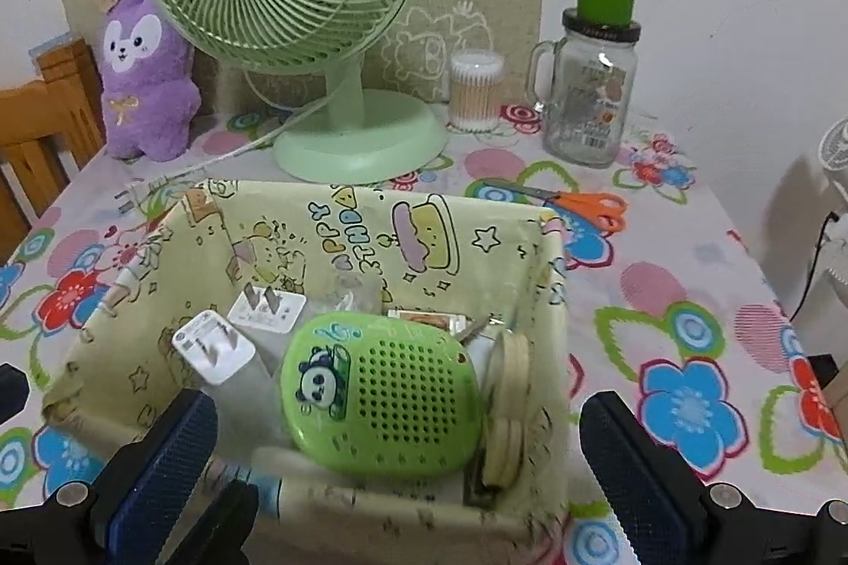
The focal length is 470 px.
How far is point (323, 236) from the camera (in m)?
0.248
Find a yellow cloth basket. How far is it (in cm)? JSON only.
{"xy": [325, 232], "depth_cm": 24.7}
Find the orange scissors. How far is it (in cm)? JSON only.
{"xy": [585, 207], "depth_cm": 37.5}
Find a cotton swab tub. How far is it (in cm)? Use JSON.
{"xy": [476, 91], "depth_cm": 44.2}
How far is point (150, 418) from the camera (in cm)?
20.6
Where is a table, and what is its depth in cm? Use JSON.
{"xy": [692, 354], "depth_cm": 26.1}
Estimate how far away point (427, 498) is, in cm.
18.3
